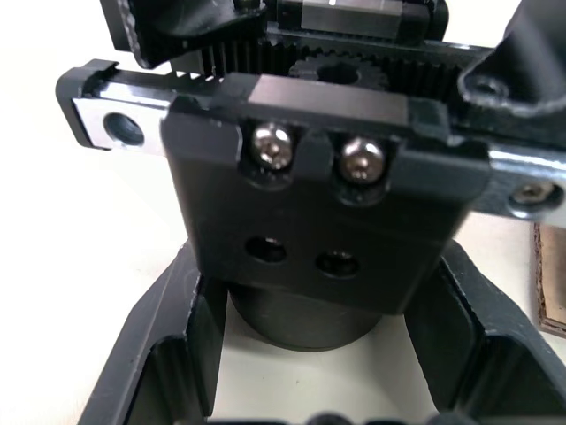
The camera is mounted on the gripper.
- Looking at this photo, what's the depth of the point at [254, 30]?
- 6.1 centimeters
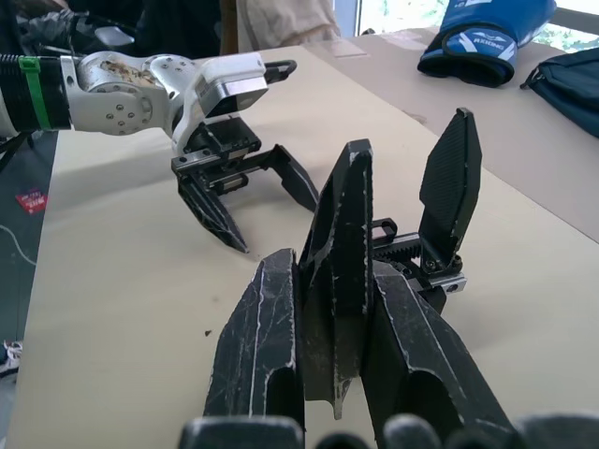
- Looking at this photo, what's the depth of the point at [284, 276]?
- 7.5 centimeters
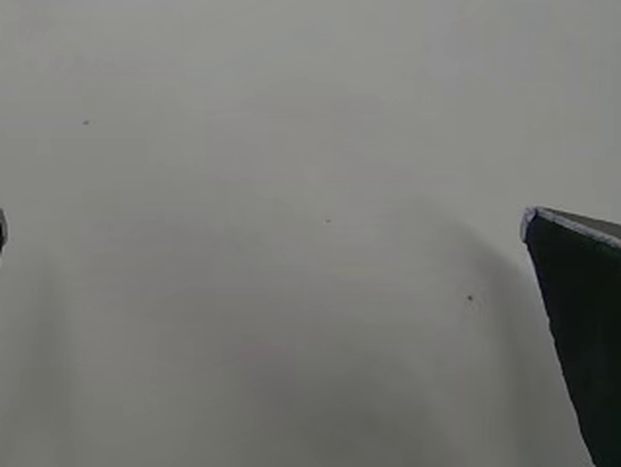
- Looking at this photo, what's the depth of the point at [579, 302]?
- 9.5 centimeters
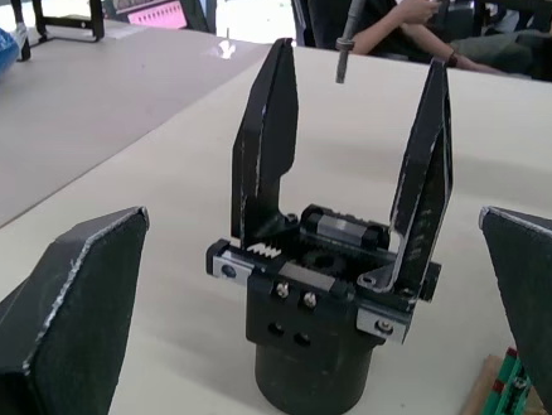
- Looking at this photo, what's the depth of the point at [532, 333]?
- 8.5 centimeters
